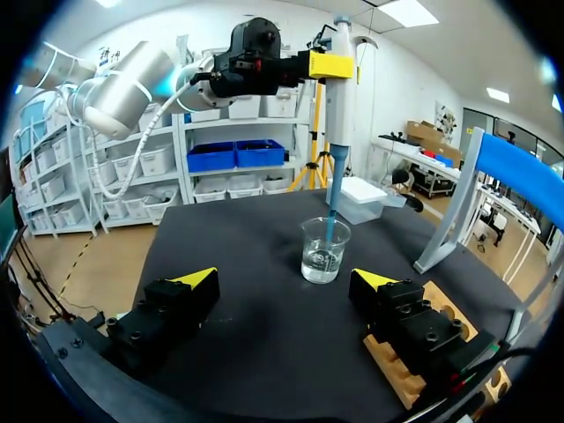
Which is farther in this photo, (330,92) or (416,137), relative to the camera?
(416,137)

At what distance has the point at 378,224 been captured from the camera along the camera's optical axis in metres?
0.402

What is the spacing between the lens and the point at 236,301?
0.224m

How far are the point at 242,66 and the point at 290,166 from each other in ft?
5.193

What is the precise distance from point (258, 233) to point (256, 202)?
144 millimetres

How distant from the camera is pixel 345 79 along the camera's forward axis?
138 mm

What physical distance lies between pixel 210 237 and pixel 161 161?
4.659 ft

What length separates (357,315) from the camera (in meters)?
0.204

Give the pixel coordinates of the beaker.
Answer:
(324,249)

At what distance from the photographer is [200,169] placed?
4.737ft

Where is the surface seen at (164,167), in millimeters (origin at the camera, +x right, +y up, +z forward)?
(-1079, 334, 1377)

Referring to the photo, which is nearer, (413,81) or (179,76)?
(179,76)

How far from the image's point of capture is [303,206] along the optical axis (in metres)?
0.474

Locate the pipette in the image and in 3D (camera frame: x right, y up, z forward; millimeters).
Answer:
(339, 97), at (51, 102, 150)

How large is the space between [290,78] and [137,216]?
199.0 cm

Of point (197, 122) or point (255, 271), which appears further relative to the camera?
point (197, 122)

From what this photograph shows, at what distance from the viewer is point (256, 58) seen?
0.149 metres

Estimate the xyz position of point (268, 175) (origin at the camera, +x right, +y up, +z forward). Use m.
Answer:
(-0.203, 0.345, 2.142)

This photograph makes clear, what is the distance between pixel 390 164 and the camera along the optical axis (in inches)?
106.42

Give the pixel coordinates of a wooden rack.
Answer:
(402, 377)
